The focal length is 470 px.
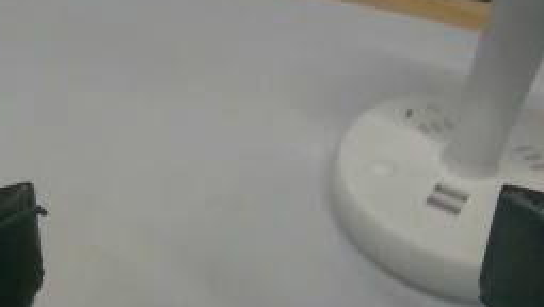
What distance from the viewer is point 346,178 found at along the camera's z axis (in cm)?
21.6

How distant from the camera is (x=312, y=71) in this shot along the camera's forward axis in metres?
0.339

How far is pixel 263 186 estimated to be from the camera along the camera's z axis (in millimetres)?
252

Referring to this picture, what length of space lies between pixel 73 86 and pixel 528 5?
285mm

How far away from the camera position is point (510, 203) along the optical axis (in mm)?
86

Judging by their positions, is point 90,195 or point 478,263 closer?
point 478,263

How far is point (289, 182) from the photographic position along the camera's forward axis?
25.5cm

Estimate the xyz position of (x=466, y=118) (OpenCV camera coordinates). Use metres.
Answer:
(0.079, -0.014, 0.203)

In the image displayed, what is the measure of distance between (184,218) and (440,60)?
0.219 metres

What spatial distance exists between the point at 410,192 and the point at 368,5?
0.835ft

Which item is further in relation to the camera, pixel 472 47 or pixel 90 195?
pixel 472 47

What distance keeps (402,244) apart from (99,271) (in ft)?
0.447

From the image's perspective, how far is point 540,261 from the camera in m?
0.081

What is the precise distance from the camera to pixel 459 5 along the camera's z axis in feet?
1.471

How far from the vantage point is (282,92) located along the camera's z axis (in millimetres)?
320

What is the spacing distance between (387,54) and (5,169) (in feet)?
0.896

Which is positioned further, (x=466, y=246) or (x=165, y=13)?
(x=165, y=13)

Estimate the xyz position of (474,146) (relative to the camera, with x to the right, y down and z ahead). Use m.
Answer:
(0.084, -0.003, 0.206)

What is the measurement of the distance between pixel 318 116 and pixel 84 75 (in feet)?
0.599

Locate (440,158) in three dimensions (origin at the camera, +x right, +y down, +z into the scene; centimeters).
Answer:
(7.6, 0.3, 22.3)

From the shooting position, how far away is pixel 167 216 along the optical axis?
236mm

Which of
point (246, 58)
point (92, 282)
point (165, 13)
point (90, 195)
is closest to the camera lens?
point (92, 282)

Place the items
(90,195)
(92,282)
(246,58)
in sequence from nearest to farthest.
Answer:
(92,282) → (90,195) → (246,58)
